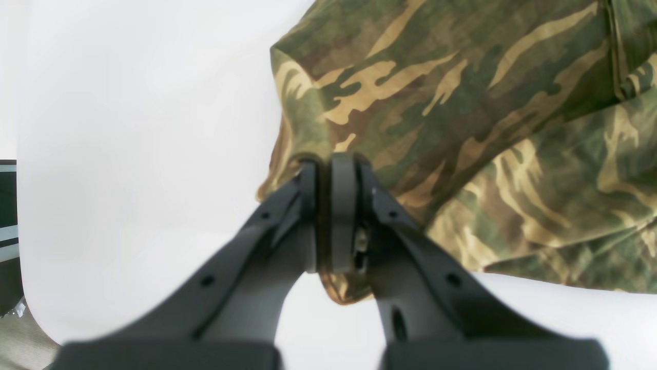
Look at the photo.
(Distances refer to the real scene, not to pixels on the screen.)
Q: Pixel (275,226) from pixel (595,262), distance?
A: Roughly 23.3cm.
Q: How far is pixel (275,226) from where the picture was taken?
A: Roughly 8.2cm.
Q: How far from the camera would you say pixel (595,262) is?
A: Roughly 19.3cm.
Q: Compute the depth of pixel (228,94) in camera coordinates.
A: Roughly 20.4cm.
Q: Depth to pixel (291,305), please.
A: Roughly 21.4cm.
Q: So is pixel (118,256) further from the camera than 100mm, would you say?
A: Yes.
